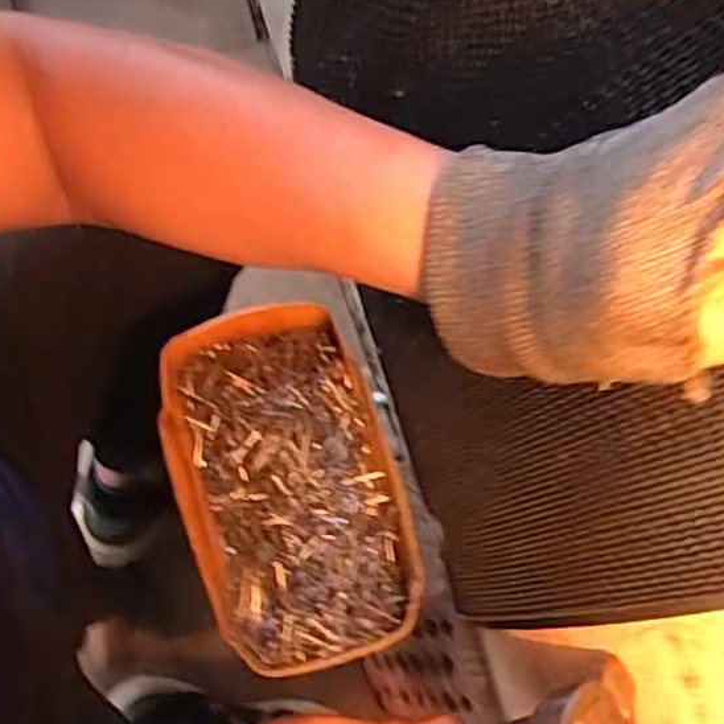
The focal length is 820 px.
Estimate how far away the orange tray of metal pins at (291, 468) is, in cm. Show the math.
Endpoints: (227, 312), (345, 663)
Actual span ≈ 22.7 cm
Span in pixels = √((345 − 227)² + (663 − 312)²) = 370 px
Distance = focal length × actual span ÷ span in pixels = 820 × 22.7 ÷ 370 = 50.3 cm
